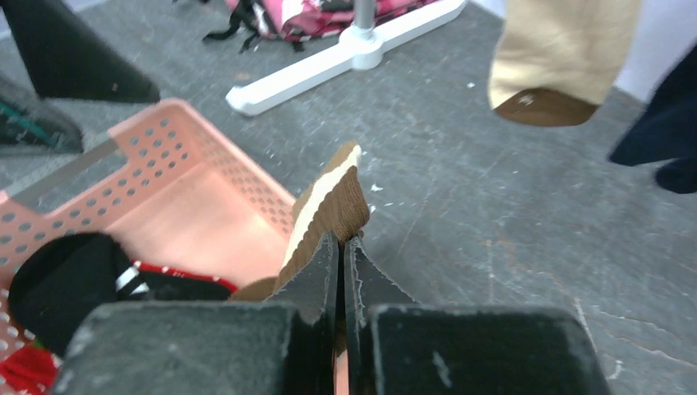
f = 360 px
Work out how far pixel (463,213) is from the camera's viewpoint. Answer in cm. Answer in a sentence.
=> Relative to the camera, pixel (463,213) sits at a depth of 35.8 cm.
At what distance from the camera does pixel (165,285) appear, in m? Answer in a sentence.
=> The distance between the lens and pixel (165,285) is 0.293 m.
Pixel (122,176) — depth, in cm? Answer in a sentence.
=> The distance between the lens and pixel (122,176) is 31.6 cm.
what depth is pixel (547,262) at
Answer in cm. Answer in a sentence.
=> The distance between the lens and pixel (547,262) is 33.4 cm.
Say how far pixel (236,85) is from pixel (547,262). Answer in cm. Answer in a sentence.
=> Taking depth into account, pixel (236,85) and pixel (547,262) are 39.9 cm apart.
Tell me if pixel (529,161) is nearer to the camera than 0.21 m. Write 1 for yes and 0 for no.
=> 0
